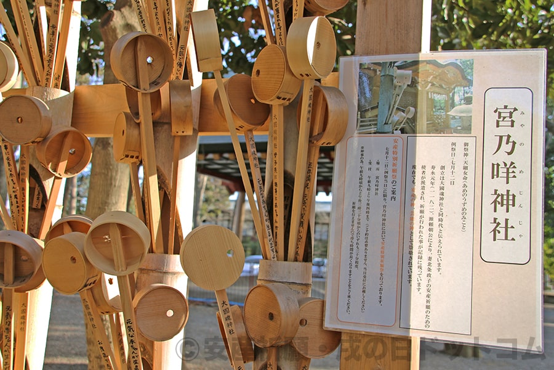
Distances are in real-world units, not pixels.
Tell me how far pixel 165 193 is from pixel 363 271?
436 mm

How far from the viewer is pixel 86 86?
4.17 ft

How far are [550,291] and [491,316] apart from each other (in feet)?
24.7

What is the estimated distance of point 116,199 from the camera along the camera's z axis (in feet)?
8.63

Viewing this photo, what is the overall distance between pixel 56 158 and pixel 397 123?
2.42 ft

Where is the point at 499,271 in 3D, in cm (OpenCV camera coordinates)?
(38, 15, 90)

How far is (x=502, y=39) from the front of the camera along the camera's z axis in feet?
9.30

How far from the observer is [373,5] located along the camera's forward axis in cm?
103

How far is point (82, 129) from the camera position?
1299 mm

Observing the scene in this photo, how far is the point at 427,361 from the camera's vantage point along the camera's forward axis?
4395mm

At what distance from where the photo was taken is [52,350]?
4531 millimetres

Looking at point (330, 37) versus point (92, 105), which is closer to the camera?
point (330, 37)

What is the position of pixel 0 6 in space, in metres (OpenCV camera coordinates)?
(-0.61, -0.39, 1.17)

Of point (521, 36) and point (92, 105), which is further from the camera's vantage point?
point (521, 36)

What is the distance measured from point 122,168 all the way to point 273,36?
176 cm

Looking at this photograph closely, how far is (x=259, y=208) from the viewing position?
992mm

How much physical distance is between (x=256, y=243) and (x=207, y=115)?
11847 mm

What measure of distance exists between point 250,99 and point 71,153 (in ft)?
1.50

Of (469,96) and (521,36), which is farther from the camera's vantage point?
(521,36)

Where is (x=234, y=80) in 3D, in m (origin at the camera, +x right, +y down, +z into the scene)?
(-0.08, -0.20, 1.01)

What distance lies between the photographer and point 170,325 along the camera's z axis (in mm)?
949

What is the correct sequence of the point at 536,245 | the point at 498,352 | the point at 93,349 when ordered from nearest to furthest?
the point at 536,245 < the point at 93,349 < the point at 498,352

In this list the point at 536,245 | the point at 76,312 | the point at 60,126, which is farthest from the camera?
the point at 76,312
